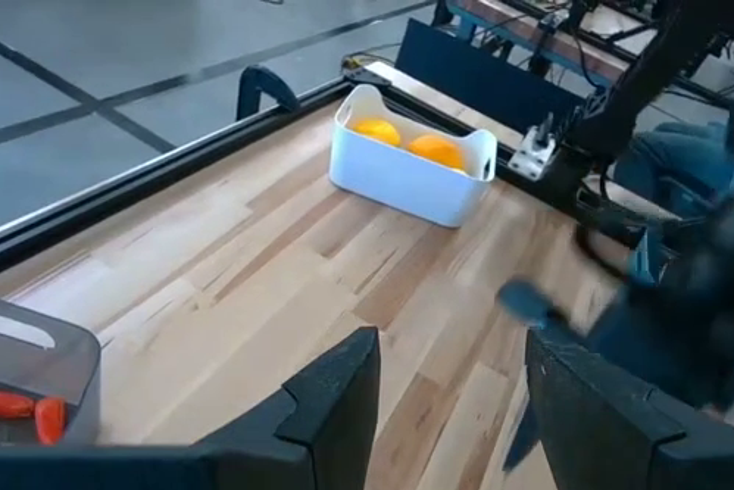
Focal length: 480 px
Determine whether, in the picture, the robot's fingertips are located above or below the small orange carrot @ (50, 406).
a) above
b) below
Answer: a
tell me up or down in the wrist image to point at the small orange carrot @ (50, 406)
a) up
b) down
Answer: b
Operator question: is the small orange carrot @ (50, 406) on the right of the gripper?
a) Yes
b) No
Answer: b
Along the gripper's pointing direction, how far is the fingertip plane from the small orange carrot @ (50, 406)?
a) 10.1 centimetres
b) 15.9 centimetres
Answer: b
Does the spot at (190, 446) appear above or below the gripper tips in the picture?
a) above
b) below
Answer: b
